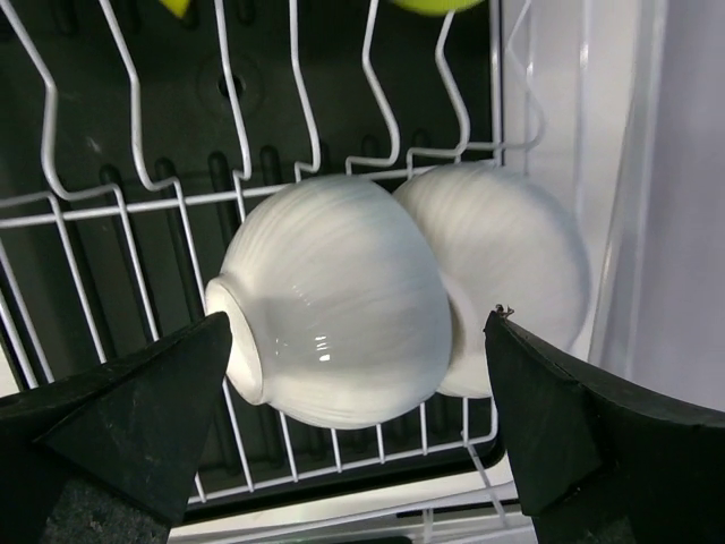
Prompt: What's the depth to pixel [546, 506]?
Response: 96 mm

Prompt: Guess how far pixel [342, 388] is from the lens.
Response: 168 mm

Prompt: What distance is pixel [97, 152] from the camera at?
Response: 244 mm

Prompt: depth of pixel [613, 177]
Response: 316 mm

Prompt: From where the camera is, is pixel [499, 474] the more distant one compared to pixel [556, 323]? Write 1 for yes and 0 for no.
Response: 1

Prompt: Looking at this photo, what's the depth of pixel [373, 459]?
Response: 302 mm

